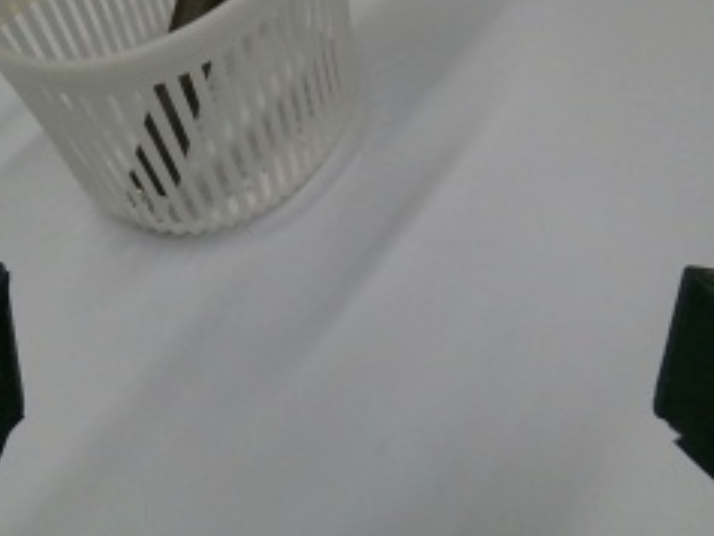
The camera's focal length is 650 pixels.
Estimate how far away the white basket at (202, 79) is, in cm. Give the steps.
Physical span ≈ 12.5 cm
Endpoints: (7, 79), (353, 79)
Apparent span = 353 − 7 = 346 px
Depth = focal length × physical span / apparent span = 650 × 12.5 / 346 = 23.5 cm
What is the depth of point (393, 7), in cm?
31.6
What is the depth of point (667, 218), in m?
0.227
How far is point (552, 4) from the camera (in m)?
0.301
